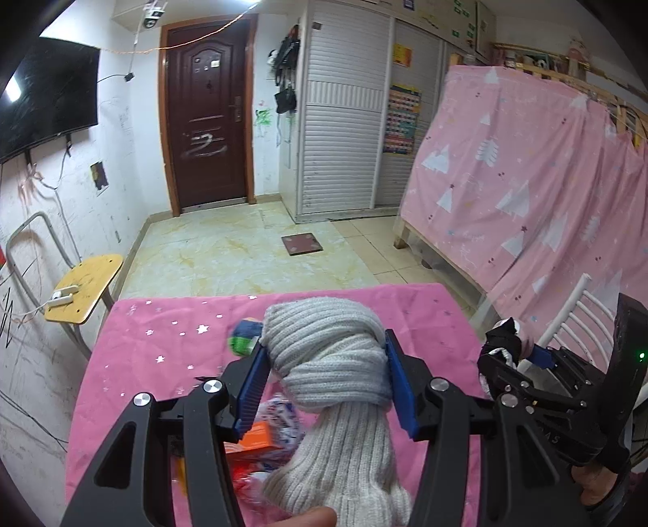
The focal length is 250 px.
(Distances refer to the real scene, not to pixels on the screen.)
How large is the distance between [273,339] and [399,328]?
27.0cm

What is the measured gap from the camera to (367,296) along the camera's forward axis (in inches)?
15.03

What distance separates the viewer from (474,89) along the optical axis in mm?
1014

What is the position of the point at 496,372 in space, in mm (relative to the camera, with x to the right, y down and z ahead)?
(131, 73, 148)

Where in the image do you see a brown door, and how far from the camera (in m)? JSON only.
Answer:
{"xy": [207, 118], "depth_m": 1.814}

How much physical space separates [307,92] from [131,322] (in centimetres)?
184.4

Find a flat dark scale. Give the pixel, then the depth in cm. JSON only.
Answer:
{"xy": [302, 244], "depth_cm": 190.0}

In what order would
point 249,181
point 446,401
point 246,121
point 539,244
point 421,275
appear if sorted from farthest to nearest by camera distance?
point 249,181 → point 246,121 → point 421,275 → point 539,244 → point 446,401

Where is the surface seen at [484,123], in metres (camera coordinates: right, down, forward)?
(0.934, -0.902, 1.039)

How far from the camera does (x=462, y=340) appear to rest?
0.322m

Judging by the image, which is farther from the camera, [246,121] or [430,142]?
[246,121]

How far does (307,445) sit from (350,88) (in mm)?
2114

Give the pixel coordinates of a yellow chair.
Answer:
(83, 288)

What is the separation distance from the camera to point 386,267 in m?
1.747

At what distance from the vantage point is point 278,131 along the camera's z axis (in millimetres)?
2059

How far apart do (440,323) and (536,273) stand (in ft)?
3.375

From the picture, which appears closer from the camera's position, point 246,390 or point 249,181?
point 246,390

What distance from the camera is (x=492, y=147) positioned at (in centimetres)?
104.6

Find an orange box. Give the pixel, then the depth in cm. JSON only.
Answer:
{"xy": [253, 440], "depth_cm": 16.8}

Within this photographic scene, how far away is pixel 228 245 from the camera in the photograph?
184.5cm

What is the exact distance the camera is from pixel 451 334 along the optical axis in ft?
1.085
